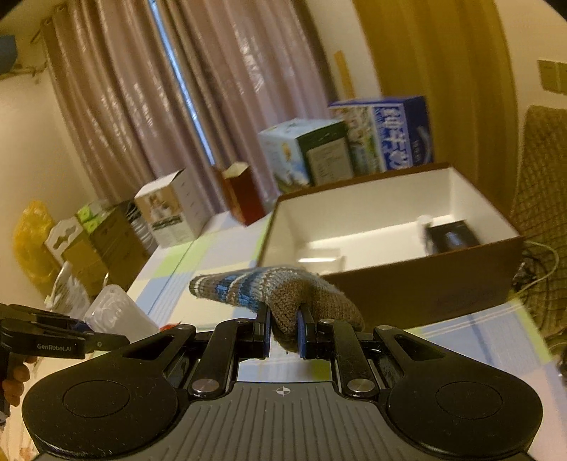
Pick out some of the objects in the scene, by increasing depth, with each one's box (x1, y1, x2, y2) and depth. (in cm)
brown cardboard box: [258, 164, 523, 331]; 26.3 cm
black box: [425, 221, 480, 254]; 35.5 cm
blue milk carton box: [329, 96, 433, 176]; 53.1 cm
brown cardboard box: [215, 162, 266, 226]; 65.3 cm
white box: [135, 170, 212, 248]; 68.2 cm
brown cardboard box: [89, 207, 149, 290]; 123.0 cm
purple curtain: [42, 0, 332, 212]; 127.1 cm

